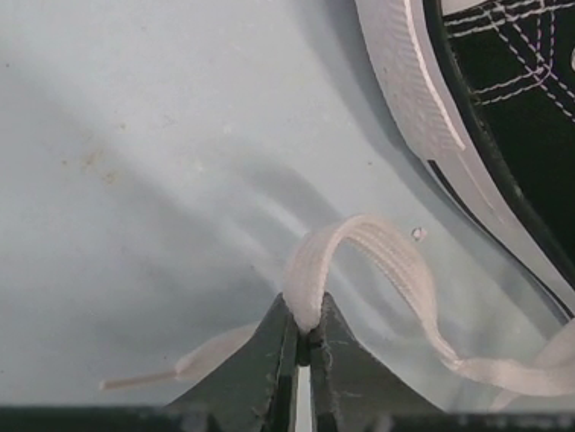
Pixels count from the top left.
- 3D distance between the point at <312, 300> and the point at <277, 139> (centimeters): 4
- 3D distance between the point at <43, 180> and the point at <230, 288> (centimeters): 5
- 3D distance between the point at <139, 320> and the point at <469, 244> (centimeters): 10
- the point at <139, 320> range from camera (centimeters): 15
- deeper object, the point at <277, 139> vs the point at <469, 244>: point at <469, 244>
- the point at <43, 180> distance from lens (centimeters): 13
